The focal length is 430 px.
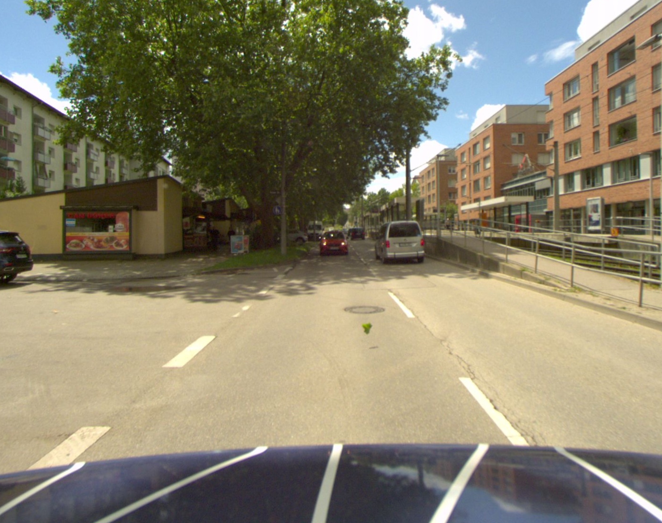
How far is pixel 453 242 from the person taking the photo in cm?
1871

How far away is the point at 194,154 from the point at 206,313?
1211 centimetres

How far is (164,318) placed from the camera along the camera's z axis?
8526 millimetres

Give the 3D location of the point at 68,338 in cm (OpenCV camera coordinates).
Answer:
(-422, 121, 713)

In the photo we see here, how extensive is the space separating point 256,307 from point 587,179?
36.0 metres

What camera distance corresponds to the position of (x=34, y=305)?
33.3ft

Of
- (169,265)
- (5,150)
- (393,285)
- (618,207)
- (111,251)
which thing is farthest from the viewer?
(5,150)

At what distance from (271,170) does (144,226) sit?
7.37 meters

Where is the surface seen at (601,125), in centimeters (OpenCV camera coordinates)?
(2147, -1077, 3297)

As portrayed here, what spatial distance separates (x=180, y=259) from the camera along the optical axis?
23220 millimetres

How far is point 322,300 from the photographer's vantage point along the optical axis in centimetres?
1025

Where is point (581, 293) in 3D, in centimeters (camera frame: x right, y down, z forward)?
(514, 64, 881)

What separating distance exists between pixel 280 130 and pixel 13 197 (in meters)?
16.9

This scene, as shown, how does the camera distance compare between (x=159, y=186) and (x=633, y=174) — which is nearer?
(x=159, y=186)

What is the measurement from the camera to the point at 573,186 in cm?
3876

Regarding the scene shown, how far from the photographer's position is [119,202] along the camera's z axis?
21.7 metres

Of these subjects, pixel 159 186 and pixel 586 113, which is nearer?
pixel 159 186

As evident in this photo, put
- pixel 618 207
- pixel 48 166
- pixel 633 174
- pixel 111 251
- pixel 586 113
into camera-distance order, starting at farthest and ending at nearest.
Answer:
1. pixel 48 166
2. pixel 586 113
3. pixel 618 207
4. pixel 633 174
5. pixel 111 251

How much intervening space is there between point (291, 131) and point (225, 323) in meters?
19.2

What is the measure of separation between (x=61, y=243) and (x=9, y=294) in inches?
410

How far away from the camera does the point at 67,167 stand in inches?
2129

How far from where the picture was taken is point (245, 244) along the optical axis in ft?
82.2

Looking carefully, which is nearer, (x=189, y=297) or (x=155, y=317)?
(x=155, y=317)
